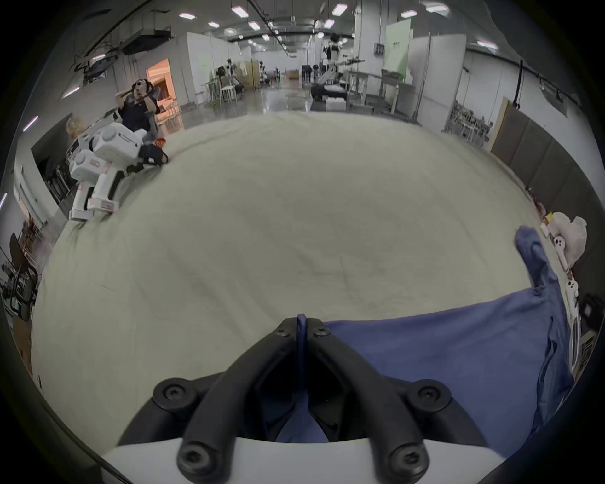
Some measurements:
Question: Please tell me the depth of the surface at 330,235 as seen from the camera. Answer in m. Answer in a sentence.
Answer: Looking through the camera, the surface at 330,235 is about 0.198m away.

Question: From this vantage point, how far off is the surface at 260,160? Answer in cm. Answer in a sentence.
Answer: Looking through the camera, the surface at 260,160 is about 30.7cm away.

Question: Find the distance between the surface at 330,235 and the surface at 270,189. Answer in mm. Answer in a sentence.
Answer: The real-world distance between the surface at 330,235 and the surface at 270,189 is approximately 115mm.

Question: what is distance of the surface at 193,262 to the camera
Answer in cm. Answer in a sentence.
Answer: The distance between the lens and the surface at 193,262 is 17.4cm.

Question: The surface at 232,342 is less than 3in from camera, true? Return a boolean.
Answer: False

